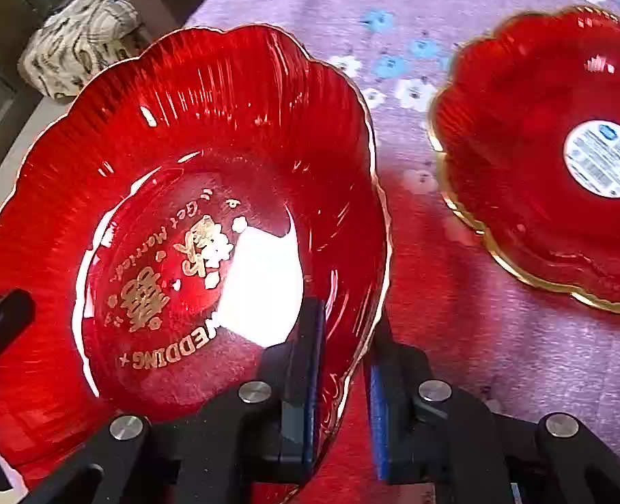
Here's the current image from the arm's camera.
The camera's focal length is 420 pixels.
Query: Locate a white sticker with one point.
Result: (594, 155)
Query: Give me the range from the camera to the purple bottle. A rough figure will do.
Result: not found
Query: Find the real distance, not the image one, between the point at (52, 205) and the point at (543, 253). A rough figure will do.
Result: around 9 in
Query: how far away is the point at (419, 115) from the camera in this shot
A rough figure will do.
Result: around 8 in
